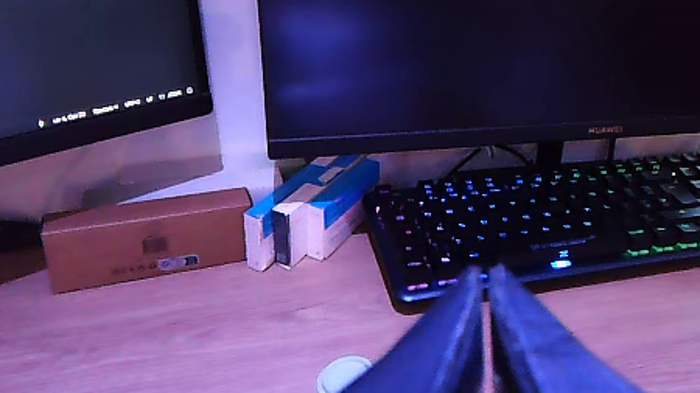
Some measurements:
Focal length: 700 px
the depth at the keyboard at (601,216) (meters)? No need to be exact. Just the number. 0.60
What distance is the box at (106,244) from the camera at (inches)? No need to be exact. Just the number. 20
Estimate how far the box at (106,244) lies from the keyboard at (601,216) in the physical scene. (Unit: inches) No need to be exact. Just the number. 15
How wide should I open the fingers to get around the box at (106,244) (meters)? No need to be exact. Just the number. 0.06
